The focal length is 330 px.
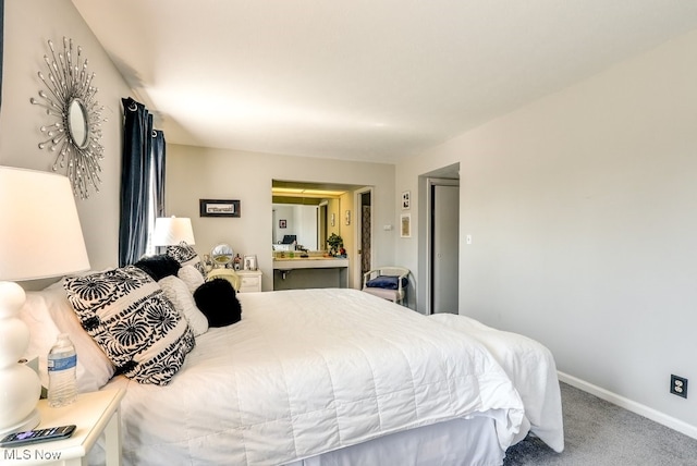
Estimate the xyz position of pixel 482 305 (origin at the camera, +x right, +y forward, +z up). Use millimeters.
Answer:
(1447, 3570, -779)

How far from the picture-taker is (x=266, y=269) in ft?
15.5

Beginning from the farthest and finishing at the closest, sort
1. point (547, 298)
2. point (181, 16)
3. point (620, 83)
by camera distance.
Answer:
point (547, 298), point (620, 83), point (181, 16)

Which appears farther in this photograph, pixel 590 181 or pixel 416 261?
pixel 416 261

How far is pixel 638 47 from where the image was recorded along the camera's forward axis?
2.12 m

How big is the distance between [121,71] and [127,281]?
194 centimetres

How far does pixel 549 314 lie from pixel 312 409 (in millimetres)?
2393

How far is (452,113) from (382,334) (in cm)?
242

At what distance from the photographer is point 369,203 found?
5859mm

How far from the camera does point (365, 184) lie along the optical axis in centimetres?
531

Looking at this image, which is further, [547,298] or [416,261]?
[416,261]

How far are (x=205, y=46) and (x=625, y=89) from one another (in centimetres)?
283

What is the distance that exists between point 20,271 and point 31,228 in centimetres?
11

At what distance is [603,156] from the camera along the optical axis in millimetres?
2426

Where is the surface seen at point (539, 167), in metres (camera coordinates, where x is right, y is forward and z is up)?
(1.69, 2.93, 0.58)

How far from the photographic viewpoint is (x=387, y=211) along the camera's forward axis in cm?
545

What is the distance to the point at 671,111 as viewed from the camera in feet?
6.77

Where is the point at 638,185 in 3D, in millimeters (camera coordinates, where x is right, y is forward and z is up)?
(1947, 2227, 318)

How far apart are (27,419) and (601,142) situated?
131 inches

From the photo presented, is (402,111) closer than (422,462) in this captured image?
No

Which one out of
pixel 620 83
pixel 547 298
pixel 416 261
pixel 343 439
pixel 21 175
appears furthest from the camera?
pixel 416 261

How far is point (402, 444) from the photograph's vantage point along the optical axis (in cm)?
150

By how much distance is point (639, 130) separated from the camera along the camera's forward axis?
87.2 inches
